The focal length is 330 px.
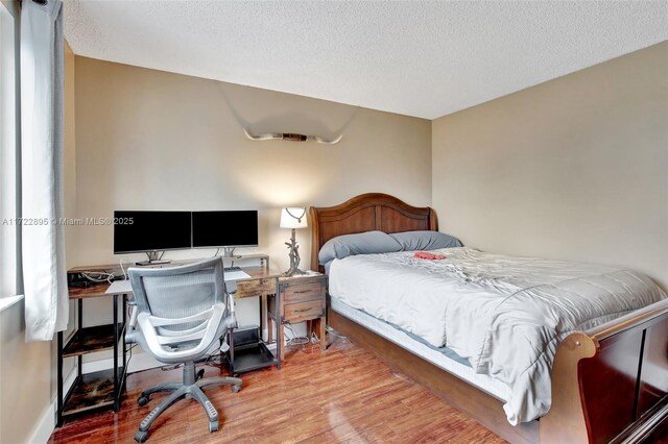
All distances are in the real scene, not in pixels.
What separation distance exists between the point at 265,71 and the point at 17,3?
1.61 metres

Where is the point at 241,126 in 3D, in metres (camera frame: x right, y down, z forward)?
(-0.89, -0.92, 3.20)

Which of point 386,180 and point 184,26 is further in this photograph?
point 386,180

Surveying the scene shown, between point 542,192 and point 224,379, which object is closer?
point 224,379

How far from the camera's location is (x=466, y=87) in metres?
3.34

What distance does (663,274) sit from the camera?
252 centimetres

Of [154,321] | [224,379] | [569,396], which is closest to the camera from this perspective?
[569,396]

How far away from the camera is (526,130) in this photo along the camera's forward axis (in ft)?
11.2

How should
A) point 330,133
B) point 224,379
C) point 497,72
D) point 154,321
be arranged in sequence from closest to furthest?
point 154,321, point 224,379, point 497,72, point 330,133

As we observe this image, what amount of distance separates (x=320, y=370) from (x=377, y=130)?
2766 millimetres

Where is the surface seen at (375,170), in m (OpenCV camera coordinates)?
(0.50, -0.63, 4.05)

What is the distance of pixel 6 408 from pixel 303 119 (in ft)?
10.0

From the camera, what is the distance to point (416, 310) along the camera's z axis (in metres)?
2.21

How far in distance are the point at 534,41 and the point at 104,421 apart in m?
3.88

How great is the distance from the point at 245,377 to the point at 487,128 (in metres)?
3.57

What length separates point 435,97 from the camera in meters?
3.63

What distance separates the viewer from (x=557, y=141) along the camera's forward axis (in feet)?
10.4

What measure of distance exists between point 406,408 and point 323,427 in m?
0.57

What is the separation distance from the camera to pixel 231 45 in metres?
2.46

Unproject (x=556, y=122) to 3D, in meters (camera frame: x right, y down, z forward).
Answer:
(2.12, -0.95, 3.16)

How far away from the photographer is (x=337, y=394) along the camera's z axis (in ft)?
7.64

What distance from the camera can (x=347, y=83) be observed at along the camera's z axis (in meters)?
3.21
